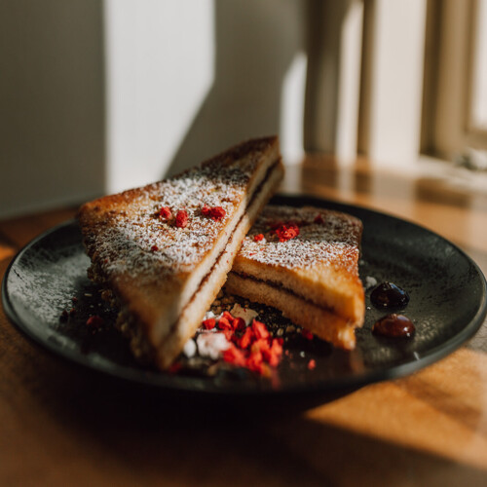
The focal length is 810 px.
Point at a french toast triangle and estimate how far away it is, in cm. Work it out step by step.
Pixel: (177, 243)
Edges: (117, 324), (267, 137)
Size in the image = √((267 − 117)² + (324 − 137)²) = 240 px
Actual size ≈ 11.5 cm
Distance = focal length × actual size ÷ size in the image = 810 × 11.5 ÷ 240 = 38.8 cm
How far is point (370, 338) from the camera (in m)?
0.355
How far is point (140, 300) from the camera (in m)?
0.339
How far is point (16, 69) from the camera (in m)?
0.506
